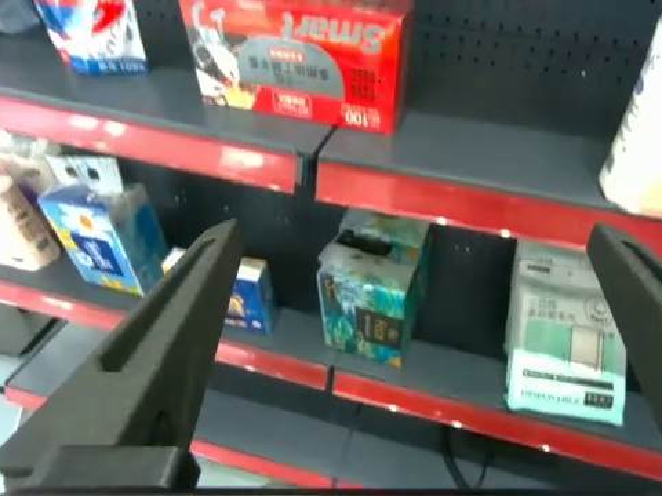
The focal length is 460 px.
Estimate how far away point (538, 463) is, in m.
0.926
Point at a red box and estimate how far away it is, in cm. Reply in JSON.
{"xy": [299, 59], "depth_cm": 45.9}
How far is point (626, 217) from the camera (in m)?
0.415
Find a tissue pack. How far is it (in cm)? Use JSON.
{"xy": [251, 314], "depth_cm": 69.1}
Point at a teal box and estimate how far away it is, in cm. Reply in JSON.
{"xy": [104, 222], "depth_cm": 66.3}
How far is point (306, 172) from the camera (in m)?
0.457
